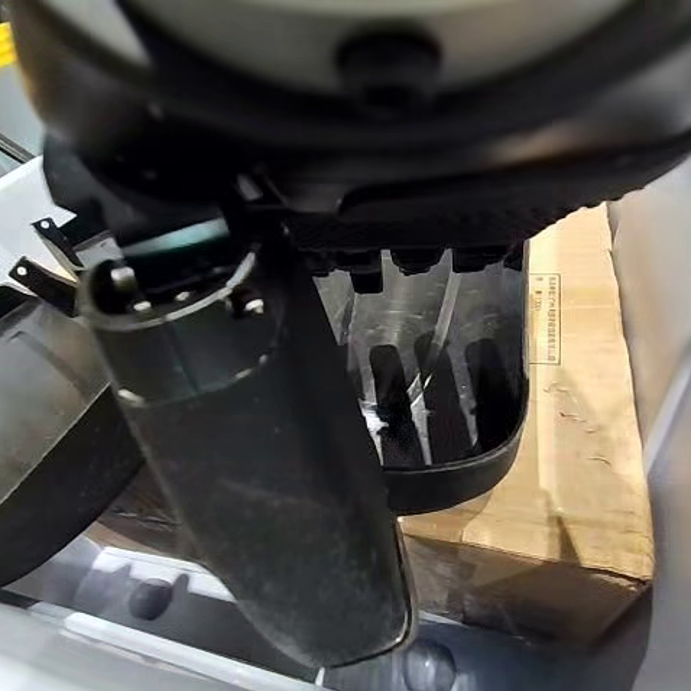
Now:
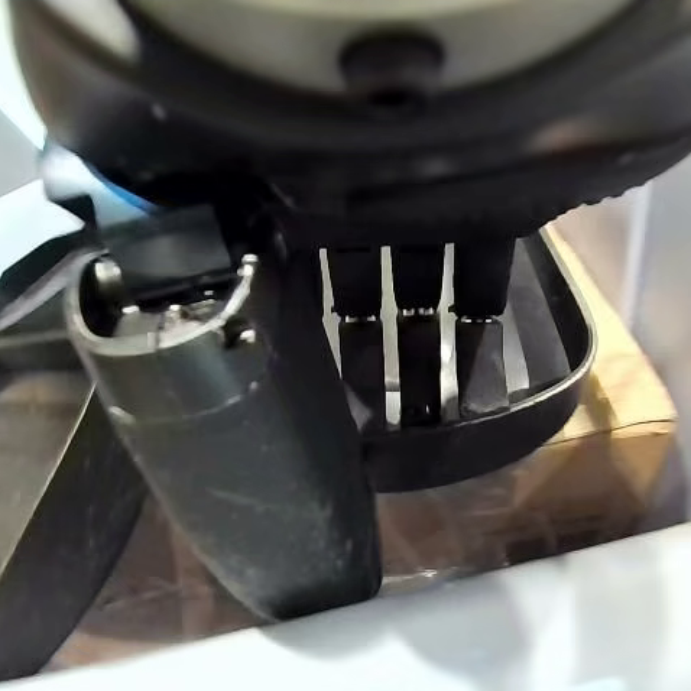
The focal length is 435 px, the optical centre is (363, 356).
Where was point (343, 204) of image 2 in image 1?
on the gripper
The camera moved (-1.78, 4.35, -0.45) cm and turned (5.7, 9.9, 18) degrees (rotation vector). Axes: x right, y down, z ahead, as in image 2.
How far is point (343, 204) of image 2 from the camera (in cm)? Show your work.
Match in image 1: it moves with the camera, so can't triangulate
Depth ≈ 6.1 cm
